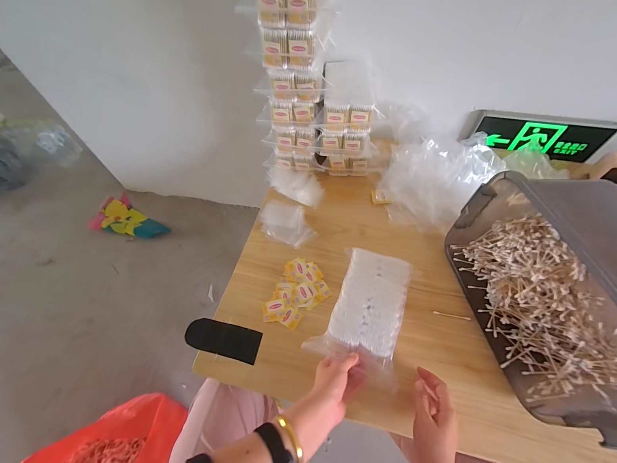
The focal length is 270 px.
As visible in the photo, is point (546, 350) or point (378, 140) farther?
point (378, 140)

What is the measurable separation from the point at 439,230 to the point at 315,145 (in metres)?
0.39

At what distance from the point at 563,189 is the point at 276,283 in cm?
57.8

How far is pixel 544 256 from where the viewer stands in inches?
20.37

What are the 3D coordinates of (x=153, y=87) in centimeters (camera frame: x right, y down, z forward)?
(-72.2, -67.0, 124.1)

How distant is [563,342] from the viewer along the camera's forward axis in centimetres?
48.5

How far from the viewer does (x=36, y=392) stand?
983mm

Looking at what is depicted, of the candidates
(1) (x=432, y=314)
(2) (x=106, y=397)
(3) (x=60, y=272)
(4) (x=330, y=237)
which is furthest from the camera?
(3) (x=60, y=272)

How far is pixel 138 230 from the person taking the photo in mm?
1302

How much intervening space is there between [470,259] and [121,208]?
4.977 feet

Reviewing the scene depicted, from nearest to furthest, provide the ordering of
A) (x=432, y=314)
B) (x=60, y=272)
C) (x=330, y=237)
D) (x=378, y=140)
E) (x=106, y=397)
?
(x=432, y=314) → (x=330, y=237) → (x=378, y=140) → (x=106, y=397) → (x=60, y=272)

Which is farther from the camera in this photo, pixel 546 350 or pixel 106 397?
pixel 106 397

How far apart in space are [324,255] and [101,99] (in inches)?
48.75

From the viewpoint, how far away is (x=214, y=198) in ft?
4.87

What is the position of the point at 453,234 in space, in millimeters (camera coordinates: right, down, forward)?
(335, 7, 617)

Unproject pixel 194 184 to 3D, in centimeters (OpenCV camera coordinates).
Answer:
(-61.9, -25.2, 144.4)

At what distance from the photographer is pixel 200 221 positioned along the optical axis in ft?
4.33

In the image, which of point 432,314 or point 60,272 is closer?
point 432,314

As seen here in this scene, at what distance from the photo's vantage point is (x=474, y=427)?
17.66 inches

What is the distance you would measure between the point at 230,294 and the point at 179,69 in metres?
1.20

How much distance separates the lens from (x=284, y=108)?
2.133 feet

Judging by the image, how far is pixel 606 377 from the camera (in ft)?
1.42

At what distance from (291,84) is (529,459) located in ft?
2.65
